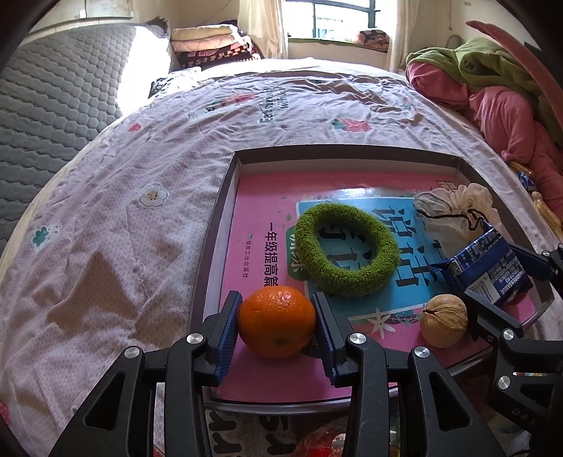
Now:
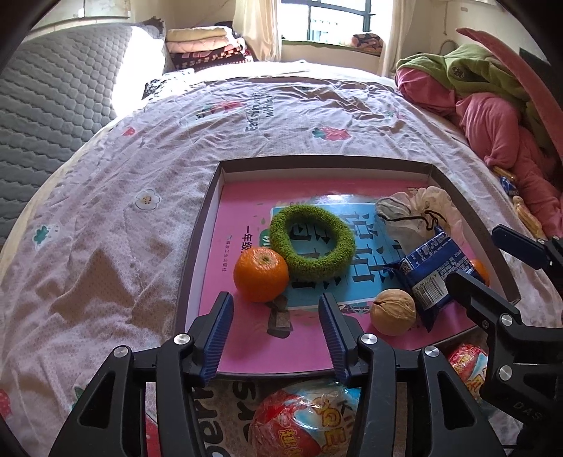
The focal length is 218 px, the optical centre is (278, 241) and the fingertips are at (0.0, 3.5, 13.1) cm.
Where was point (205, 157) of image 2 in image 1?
[217, 149]
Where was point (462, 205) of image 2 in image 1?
[495, 202]
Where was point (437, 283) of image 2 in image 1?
[487, 287]
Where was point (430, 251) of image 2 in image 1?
[480, 250]
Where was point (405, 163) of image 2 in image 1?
[434, 156]
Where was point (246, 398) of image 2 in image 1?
[277, 429]
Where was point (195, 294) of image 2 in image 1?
[211, 304]
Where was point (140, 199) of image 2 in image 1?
[145, 195]
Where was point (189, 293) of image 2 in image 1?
[204, 304]
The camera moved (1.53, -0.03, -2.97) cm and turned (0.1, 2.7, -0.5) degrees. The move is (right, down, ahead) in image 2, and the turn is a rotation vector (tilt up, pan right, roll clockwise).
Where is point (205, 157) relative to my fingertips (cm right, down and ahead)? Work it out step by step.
Same point in image 1: (217, 149)
Lens distortion: small
Without the rotation = (217, 149) rotated by (-0.1, -2.7, 0.5) degrees = (207, 148)
Parallax in y = 148 - 157 = -9 px, too small to triangulate
Estimated depth: about 29.4 cm
Right of the camera: about -10.8 cm
Down from the camera: about -12.5 cm
From the fingertips = (right, down, depth) - fingertips = (-10.8, -12.5, 29.4) - (0.0, 3.5, 13.1) = (-10.8, -16.0, 16.3) cm
Is that point where the fingertips would close? no
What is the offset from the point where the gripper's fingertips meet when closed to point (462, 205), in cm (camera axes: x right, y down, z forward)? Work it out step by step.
Same point in image 1: (495, 202)
Lens distortion: too large to triangulate
Estimated depth: about 19.8 cm
Right of the camera: about 23.3 cm
Down from the camera: about -4.5 cm
From the fingertips = (right, down, depth) - fingertips = (23.3, -4.5, 19.8) - (0.0, 3.5, 13.1) = (23.3, -8.0, 6.7) cm
Is that point where the fingertips would close? no
